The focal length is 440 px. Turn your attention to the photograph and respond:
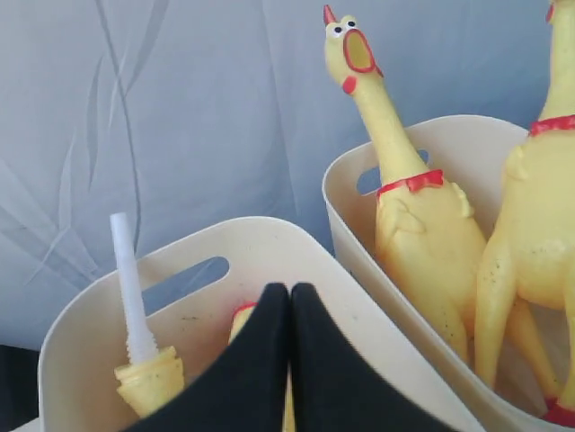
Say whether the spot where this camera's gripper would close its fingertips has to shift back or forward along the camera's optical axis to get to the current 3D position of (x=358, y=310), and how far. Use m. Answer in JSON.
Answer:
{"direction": "forward", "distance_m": 0.148}

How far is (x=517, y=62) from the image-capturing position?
646 millimetres

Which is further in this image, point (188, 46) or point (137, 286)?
point (188, 46)

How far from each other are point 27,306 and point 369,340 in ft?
1.395

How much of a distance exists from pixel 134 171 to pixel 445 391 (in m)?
0.342

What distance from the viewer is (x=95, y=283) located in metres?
0.289

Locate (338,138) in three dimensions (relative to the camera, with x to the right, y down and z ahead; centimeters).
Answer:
(6.3, -7.0, 53.8)

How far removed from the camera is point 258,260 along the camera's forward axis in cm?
33.9

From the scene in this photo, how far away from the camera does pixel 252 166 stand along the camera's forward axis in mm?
507

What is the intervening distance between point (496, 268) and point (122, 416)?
10.51 inches

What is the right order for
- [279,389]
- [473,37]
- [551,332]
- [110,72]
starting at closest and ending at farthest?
[279,389], [551,332], [110,72], [473,37]

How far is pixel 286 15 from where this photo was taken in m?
0.415

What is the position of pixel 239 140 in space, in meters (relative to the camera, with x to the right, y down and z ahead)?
(-0.051, -0.059, 0.477)

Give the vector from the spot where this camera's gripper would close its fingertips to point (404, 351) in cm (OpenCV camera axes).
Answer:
(6.0, 4.9, 11.3)

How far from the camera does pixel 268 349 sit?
8.2 cm

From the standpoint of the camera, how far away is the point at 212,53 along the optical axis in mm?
403

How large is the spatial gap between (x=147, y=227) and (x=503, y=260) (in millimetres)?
357

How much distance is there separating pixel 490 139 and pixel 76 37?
1.148 ft

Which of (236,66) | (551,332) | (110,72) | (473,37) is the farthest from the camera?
(473,37)

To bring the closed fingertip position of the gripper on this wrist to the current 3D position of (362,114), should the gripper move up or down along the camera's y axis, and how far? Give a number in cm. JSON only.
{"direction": "up", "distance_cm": 9.8}

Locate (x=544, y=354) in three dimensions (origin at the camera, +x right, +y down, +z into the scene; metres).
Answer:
(0.176, 0.108, 0.306)

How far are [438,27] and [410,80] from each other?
66 mm

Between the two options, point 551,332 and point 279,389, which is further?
point 551,332

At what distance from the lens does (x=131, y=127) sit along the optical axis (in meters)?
0.410

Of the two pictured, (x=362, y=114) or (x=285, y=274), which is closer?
(x=285, y=274)

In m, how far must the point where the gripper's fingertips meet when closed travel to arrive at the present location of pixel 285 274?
0.219

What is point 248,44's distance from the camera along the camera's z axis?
0.414 m
